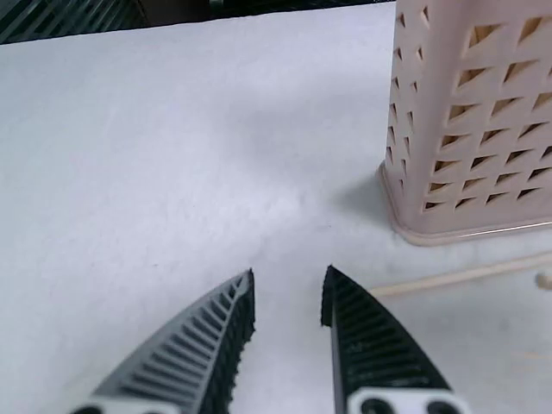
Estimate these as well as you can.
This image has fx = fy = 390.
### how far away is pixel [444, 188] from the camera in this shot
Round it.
19 centimetres

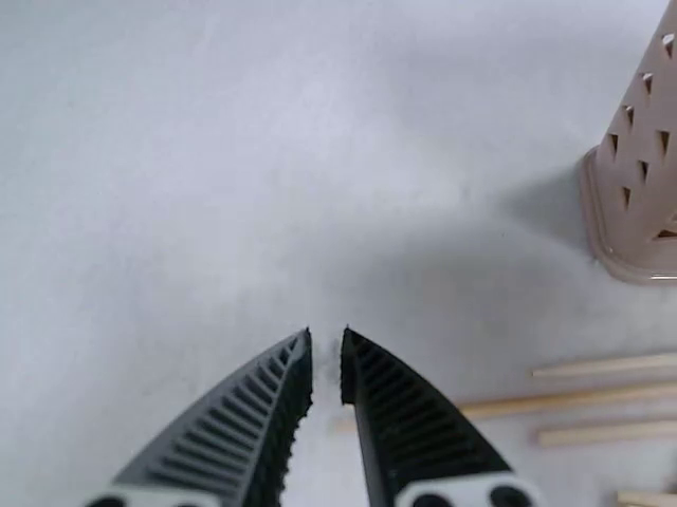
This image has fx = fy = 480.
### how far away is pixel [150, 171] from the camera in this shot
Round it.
25 centimetres

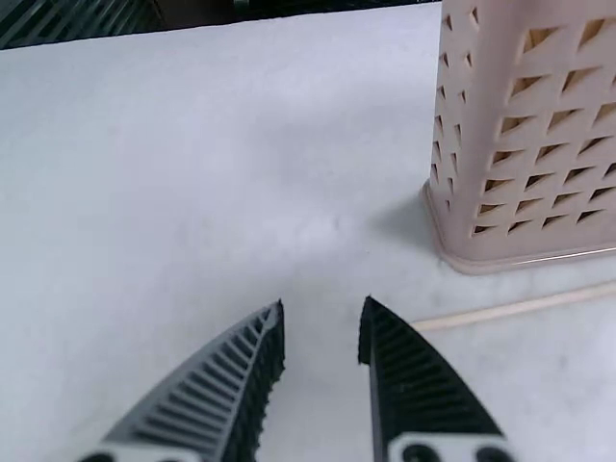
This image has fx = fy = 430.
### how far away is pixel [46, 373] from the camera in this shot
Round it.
22 centimetres

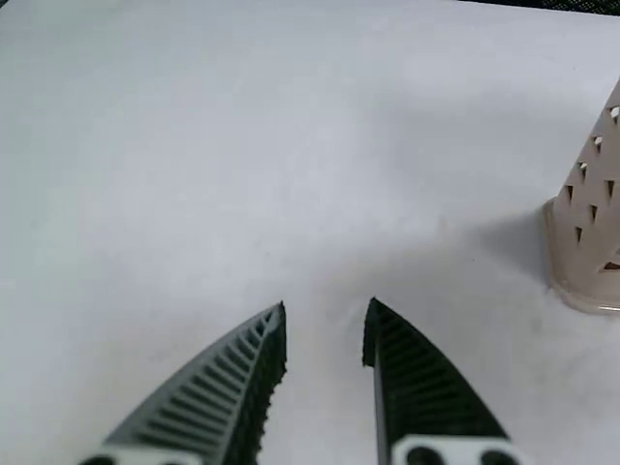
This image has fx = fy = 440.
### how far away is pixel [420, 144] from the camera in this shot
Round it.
28 centimetres

